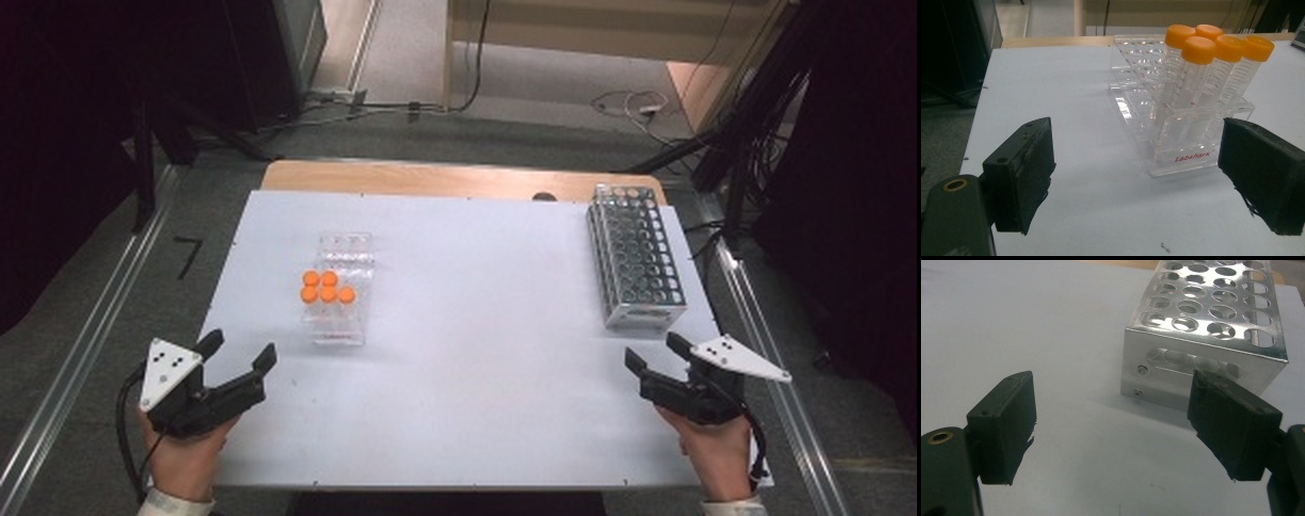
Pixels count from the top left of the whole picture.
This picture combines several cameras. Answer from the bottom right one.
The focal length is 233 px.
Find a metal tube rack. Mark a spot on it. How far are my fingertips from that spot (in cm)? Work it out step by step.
Where the fingertips would meet: at (1114, 401), depth ≈ 11.2 cm
Metal tube rack: at (1206, 329), depth ≈ 15.7 cm
Forward = object depth − fingertip depth = 15.7 − 11.2 = 4.5 cm
Right of the fingertips ≈ 6.6 cm
Down from the fingertips ≈ -4.6 cm
Distance = √(forward² + right² + down²) = √(4.5² + 6.6² + (-4.6)²) = 9.2 cm
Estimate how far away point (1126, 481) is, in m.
0.166
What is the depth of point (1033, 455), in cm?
18.1
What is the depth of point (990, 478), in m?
0.073
